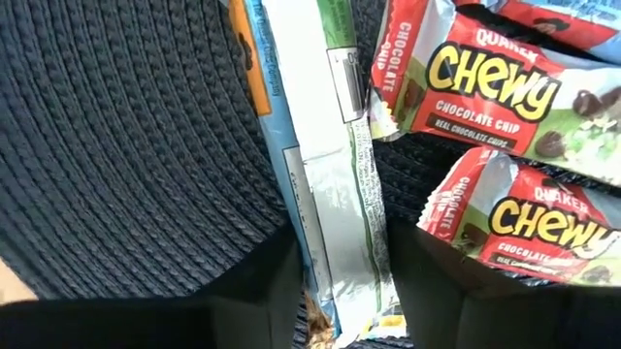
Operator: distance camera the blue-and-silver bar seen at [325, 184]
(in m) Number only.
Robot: 0.089
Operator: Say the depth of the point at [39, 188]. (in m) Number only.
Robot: 0.101
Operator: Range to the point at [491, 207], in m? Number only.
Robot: 0.093
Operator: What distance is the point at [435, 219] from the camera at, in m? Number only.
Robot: 0.096
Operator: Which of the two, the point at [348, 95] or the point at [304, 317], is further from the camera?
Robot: point at [304, 317]
